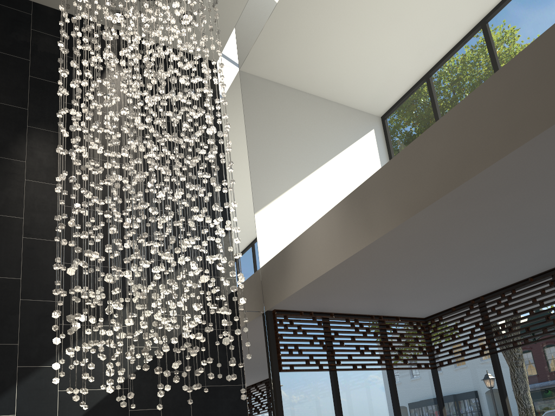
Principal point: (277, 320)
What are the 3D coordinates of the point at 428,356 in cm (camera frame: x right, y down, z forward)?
(190, 46, 586)

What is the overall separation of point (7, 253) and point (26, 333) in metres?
0.70

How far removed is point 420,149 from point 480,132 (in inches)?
18.0

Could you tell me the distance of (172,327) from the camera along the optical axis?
136 inches

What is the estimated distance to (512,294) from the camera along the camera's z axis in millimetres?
4910

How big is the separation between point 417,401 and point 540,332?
158cm

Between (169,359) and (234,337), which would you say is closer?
(169,359)

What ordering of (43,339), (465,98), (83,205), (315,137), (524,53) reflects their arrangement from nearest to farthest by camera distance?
(524,53)
(465,98)
(83,205)
(43,339)
(315,137)

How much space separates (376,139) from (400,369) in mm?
3388

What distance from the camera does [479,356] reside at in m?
5.22

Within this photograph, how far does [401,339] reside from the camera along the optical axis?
564 cm

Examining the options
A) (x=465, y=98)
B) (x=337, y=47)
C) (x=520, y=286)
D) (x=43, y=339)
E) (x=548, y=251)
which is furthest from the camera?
(x=337, y=47)

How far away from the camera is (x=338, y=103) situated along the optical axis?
652 centimetres

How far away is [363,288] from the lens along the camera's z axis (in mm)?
4523

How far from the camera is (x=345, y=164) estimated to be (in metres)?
6.22

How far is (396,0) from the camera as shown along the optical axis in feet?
16.7

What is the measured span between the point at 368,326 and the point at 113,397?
303cm

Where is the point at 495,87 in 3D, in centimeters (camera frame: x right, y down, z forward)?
(123, -131, 263)

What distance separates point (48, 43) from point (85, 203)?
2.77 meters

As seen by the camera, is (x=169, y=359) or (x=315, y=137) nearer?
(x=169, y=359)

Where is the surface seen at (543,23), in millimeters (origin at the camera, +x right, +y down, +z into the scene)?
(2741, -3067, 4819)

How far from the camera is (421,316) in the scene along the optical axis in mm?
5838

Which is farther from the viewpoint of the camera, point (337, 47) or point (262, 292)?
point (337, 47)
